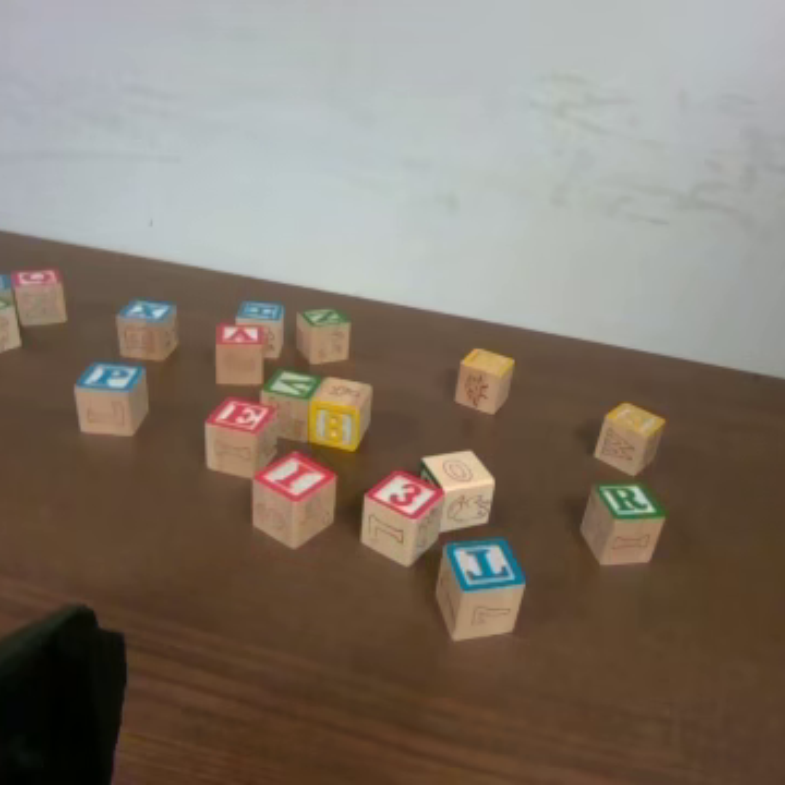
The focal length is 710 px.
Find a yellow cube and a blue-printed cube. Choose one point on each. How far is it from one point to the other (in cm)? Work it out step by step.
Yellow cube: pixel (341, 404), depth ≈ 42.0 cm
Blue-printed cube: pixel (114, 389), depth ≈ 39.7 cm
Offset across the image ≈ 12.5 cm
Depth offset = 42.0 - 39.7 = 2.3 cm
Total distance = sqrt(offset across the image^2 + depth offset^2) = sqrt(12.5^2 + 2.3^2) = 12.7 cm
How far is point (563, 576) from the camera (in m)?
0.362
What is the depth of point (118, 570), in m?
0.323
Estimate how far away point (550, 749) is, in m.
0.275
